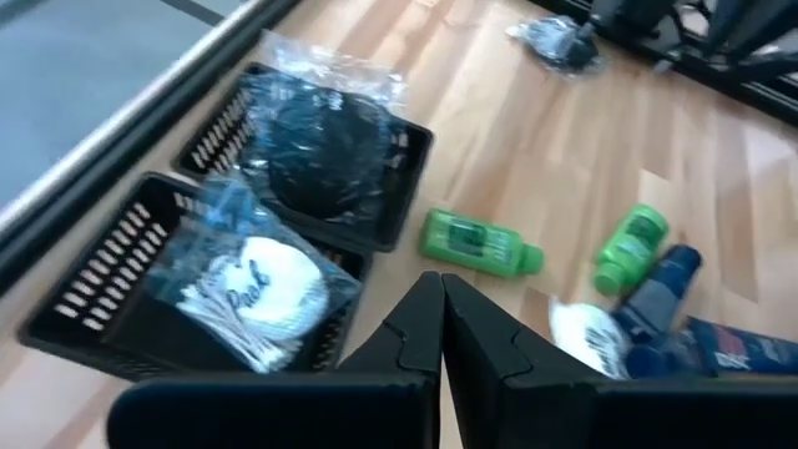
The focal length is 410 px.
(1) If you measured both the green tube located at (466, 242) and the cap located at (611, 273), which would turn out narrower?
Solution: the cap
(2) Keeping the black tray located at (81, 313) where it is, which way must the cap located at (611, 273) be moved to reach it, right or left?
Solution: left
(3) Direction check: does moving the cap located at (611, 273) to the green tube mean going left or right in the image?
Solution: left
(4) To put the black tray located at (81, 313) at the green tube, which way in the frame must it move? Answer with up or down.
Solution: up
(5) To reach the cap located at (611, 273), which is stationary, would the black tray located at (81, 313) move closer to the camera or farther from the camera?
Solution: farther
